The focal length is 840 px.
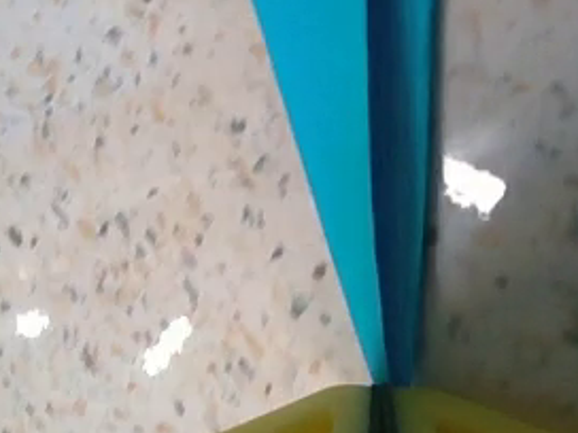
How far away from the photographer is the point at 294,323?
10.8 centimetres

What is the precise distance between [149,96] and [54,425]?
0.073 meters

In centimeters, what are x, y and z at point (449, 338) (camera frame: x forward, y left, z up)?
(9.2, -1.8, -1.3)

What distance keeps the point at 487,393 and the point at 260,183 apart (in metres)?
0.036

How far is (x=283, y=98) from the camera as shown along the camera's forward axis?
93 mm

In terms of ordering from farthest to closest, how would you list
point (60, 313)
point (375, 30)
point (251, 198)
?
point (60, 313) → point (251, 198) → point (375, 30)

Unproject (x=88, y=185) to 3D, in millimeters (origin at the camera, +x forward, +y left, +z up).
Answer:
(127, 29, 5)

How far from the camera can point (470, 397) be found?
93 millimetres

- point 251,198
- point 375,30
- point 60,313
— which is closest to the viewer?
point 375,30

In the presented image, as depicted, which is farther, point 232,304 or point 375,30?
point 232,304

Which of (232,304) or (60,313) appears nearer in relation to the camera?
(232,304)

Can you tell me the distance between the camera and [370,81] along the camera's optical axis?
0.085 m

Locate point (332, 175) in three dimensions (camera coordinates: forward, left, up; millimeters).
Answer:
(91, -5, 5)

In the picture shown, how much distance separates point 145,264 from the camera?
124mm

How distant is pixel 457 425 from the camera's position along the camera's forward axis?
0.266 feet

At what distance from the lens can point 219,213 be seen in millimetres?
110

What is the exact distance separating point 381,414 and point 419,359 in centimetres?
1.3

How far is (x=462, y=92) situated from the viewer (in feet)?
0.265

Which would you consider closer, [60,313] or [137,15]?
[137,15]

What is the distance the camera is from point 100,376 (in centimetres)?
14.1

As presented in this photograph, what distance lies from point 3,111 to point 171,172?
38mm
